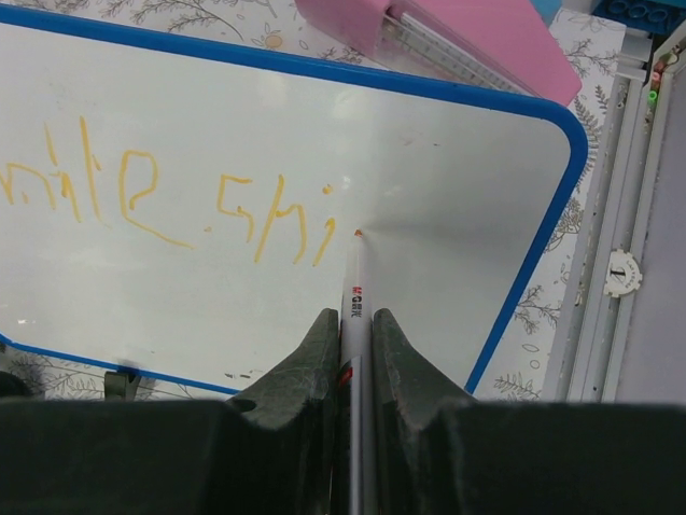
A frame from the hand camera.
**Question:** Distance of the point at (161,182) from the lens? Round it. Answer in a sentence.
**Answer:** Measured from the camera, the point at (161,182) is 0.20 m away.

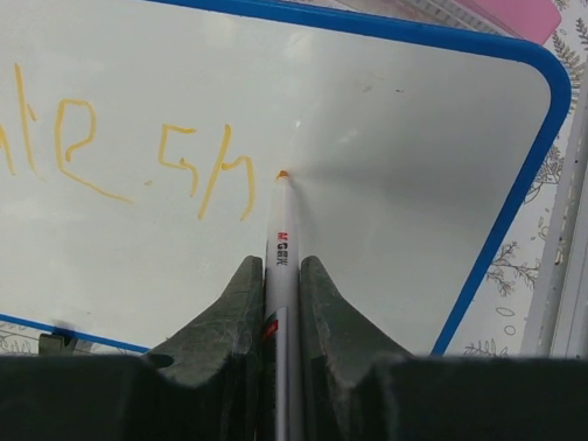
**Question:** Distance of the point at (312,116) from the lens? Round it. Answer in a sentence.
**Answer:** Measured from the camera, the point at (312,116) is 0.18 m away.

